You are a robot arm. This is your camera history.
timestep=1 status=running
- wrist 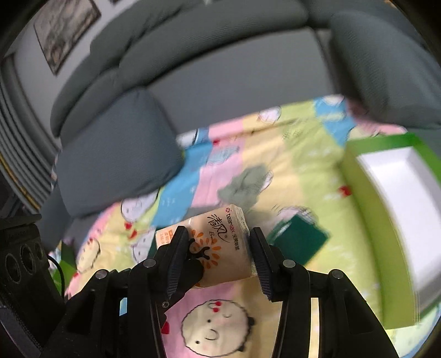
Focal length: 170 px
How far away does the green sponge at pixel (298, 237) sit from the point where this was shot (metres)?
about 0.191 meters
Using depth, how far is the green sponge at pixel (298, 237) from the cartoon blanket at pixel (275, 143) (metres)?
about 0.297 meters
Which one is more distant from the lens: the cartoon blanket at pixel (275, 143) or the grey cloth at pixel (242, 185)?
the cartoon blanket
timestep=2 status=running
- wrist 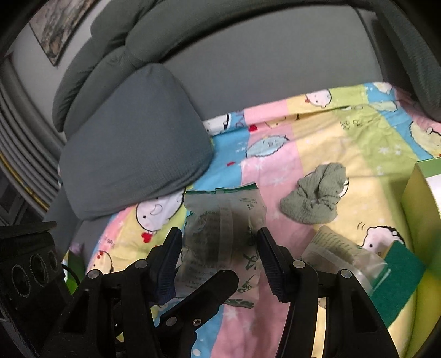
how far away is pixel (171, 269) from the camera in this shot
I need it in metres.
about 0.088 meters
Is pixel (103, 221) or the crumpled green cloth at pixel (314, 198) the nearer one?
the crumpled green cloth at pixel (314, 198)
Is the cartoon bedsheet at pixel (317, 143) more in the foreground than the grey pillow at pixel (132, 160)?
yep
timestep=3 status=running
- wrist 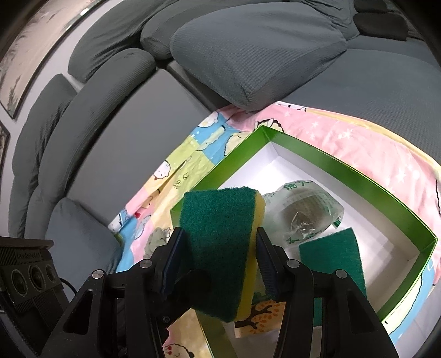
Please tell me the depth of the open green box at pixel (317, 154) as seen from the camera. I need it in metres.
about 0.163 meters
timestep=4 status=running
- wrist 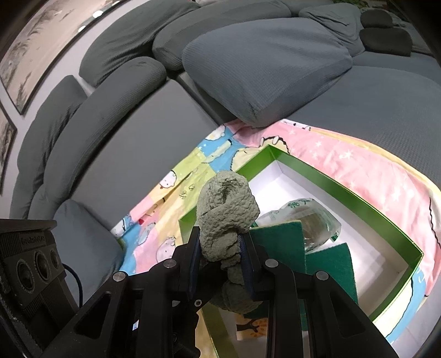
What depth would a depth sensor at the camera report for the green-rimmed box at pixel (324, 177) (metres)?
about 0.169 meters
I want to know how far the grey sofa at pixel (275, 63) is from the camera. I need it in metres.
about 0.344 meters
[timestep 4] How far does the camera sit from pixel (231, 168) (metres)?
about 0.428 meters
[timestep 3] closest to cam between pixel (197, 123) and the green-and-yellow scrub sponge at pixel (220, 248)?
the green-and-yellow scrub sponge at pixel (220, 248)
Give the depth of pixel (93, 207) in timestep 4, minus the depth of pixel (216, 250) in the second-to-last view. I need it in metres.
0.460 meters
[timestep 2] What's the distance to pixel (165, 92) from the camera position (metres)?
about 0.336 meters
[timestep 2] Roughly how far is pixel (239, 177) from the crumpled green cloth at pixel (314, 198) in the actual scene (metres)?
about 0.168 meters
